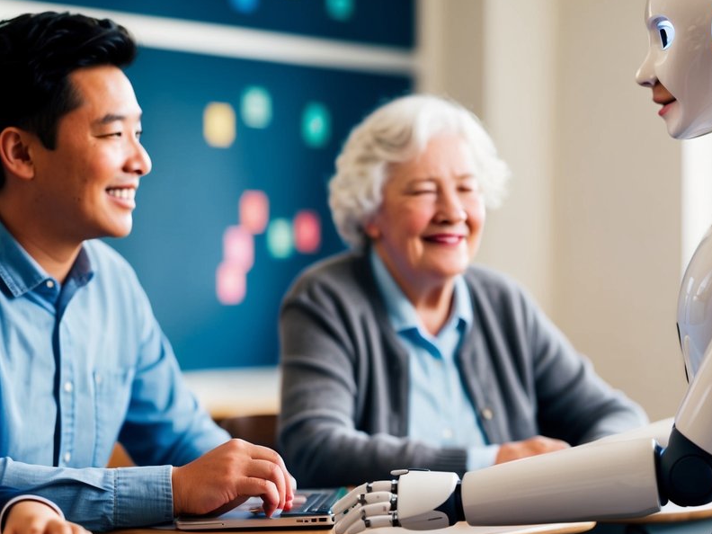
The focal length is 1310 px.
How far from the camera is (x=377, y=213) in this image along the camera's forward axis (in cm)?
288

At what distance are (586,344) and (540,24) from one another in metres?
1.31

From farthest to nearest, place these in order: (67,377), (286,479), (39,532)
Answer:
(67,377), (286,479), (39,532)

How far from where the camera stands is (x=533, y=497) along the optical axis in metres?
1.57

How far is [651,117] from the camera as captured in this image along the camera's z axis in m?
5.01

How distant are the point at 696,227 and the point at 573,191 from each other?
542 mm

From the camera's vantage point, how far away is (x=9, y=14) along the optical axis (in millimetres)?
4277

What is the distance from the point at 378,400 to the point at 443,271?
1.01 feet

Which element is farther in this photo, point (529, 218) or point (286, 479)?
point (529, 218)

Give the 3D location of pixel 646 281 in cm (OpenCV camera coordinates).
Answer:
(113, 6, 507)

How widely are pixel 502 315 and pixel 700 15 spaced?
1.34 m

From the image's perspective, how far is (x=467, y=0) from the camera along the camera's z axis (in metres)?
5.25

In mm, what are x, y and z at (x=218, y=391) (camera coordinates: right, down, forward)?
(-504, 455, 4809)

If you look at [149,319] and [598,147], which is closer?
[149,319]

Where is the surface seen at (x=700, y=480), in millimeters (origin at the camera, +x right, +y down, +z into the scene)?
(398, 247, 1504)

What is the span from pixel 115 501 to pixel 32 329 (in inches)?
17.2

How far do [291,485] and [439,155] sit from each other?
1.14 meters

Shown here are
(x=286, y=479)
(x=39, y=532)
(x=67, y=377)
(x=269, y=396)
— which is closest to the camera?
(x=39, y=532)

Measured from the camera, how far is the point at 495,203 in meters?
3.08

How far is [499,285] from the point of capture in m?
2.96

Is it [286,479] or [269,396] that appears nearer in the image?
[286,479]

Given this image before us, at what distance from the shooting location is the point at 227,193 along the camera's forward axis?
4.83 meters

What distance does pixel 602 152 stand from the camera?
519 cm
